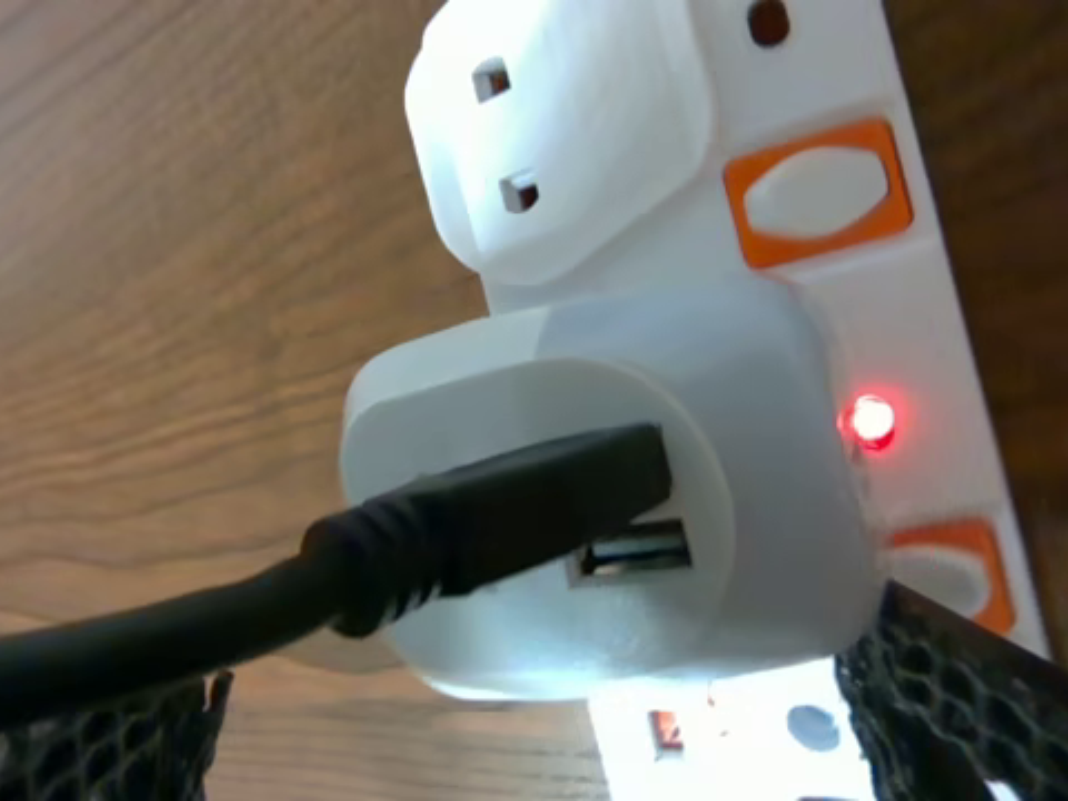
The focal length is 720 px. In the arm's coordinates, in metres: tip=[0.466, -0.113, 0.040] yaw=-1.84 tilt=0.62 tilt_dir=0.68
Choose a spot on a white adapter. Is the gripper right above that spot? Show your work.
White adapter: at (728, 590)
Where the gripper would land: (494, 662)
Error right in the image: about 0.030 m
Error up in the image: about 0.016 m
Image right, in the arm's axes = (cos(yaw), sin(yaw)) = (cos(-1.84), sin(-1.84)) = (-0.266, -0.964)
Image up, in the arm's axes = (-sin(yaw), cos(yaw)) = (0.964, -0.266)
Move = error right * image right + error up * image up = 0.030 * (-0.266, -0.964) + 0.016 * (0.964, -0.266) = (0.007, -0.033) m
New position = tip + move = (0.466, -0.113) + (0.007, -0.033) = (0.473, -0.146) m
Length of the move = sqrt(0.007^2 + (-0.033)^2) = 0.034 m
Lined up (within 0.02 m)? 0.034 >= 0.02, so no
